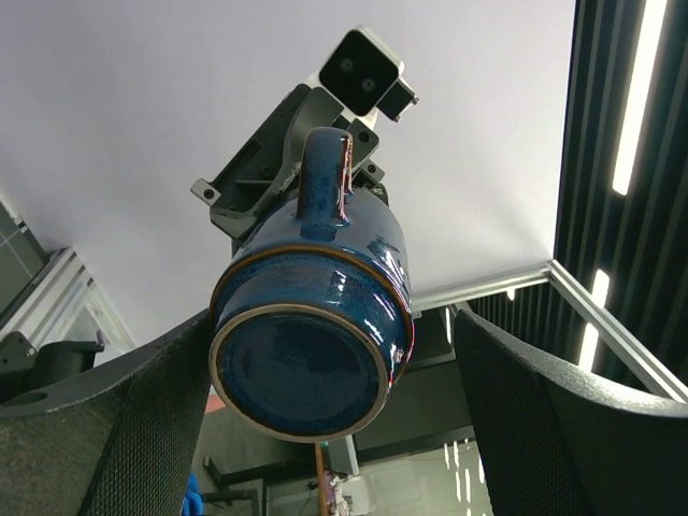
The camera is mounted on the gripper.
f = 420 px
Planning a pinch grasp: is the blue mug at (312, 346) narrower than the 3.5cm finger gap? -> No.
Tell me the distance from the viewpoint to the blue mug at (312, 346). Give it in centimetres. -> About 11.1cm.
